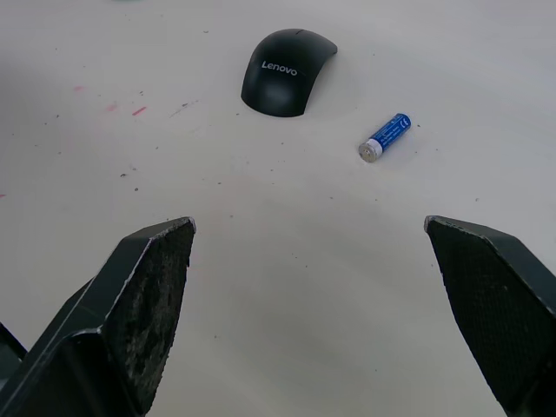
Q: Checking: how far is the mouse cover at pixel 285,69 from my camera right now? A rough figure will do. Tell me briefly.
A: Close to 9 in.
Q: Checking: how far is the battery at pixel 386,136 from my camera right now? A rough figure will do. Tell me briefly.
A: Close to 9 in.
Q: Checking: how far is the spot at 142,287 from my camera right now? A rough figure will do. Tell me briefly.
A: Close to 3 in.
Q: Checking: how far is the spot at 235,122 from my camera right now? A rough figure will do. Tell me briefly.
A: Close to 10 in.
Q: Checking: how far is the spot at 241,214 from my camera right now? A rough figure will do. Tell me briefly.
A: Close to 8 in.
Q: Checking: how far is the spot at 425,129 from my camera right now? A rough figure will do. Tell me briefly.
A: Close to 10 in.
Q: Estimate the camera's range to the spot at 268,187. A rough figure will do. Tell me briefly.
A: The spot at 268,187 sits about 8 in away.
